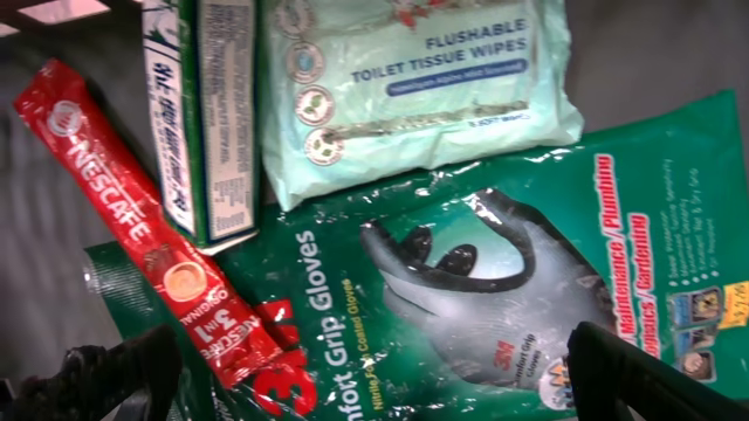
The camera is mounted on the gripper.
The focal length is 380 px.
fingers-to-green-and-white box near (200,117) vertical offset, tool frame: up by 4.7 centimetres
the green-and-white box left or right of hand: left
claw tip to the red Nescafe stick distance: 12.5 centimetres
left-right and up-down from the gripper axis to the pale wipes pack: right by 1.3 centimetres, then up by 5.4 centimetres
approach-axis distance from the fingertips to the green-and-white box: 4.9 centimetres
